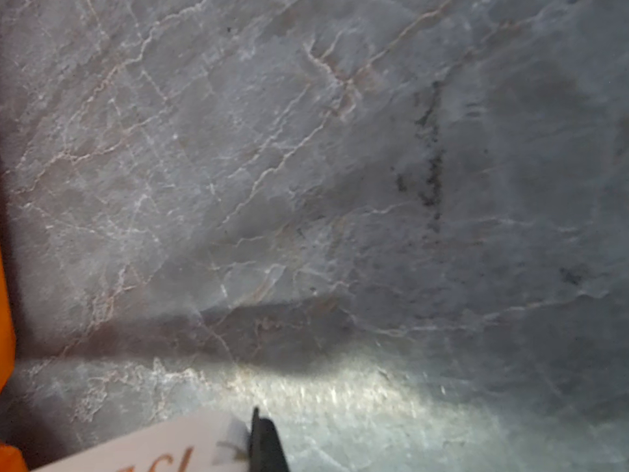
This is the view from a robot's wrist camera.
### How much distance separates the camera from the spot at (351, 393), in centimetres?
Around 13.5 centimetres.

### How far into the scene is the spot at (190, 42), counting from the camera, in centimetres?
Somewhere near 12.7 centimetres.

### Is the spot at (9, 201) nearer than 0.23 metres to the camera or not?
yes

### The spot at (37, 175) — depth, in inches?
Around 6.0 inches.

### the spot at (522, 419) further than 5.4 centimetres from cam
yes

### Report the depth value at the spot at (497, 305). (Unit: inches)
Estimated at 4.7 inches.

